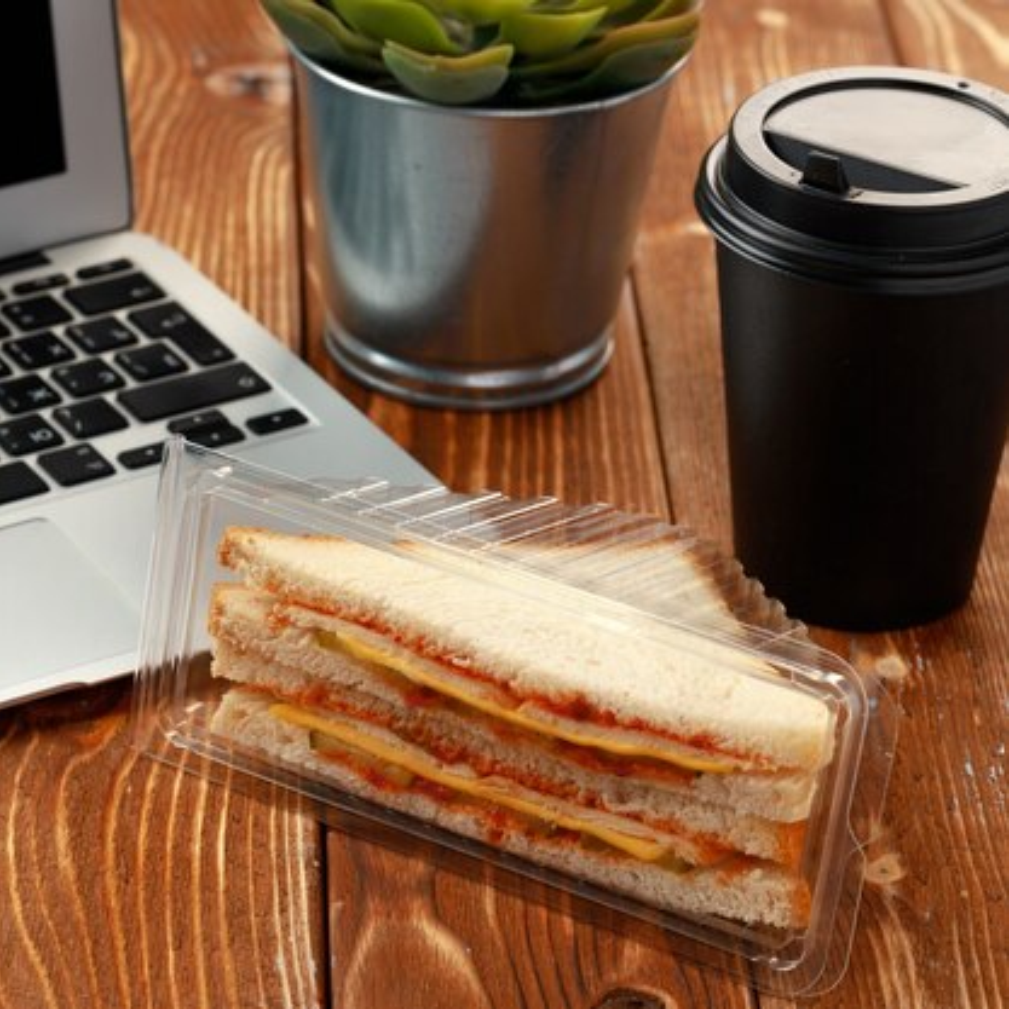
### the depth at the clear plastic container?
A: 45.4 centimeters
B: 123.3 centimeters
C: 27.5 centimeters
D: 74.8 centimeters
D

### The white bread slice at x=545, y=644 and the silver metal planter: which of them is farther from the lens?
A: the silver metal planter
B: the white bread slice
A

### Are the camera and the cheese slice at x=514, y=715 separated by more than 30 centimeters?
A: No
B: Yes
B

### Find the distance between point x=574, y=794 and the camera.
A: 17.1 centimeters
B: 75.7 centimeters
C: 46.2 centimeters
D: 28.1 centimeters
B

### Point x=434, y=548 — depth?
A: 39.1 centimeters
B: 77.1 centimeters
C: 152.2 centimeters
D: 300.2 centimeters
B

### What's the camera's distance to point x=777, y=671?
A: 73.5 centimeters
B: 21.7 centimeters
C: 40.0 centimeters
D: 135.1 centimeters
A

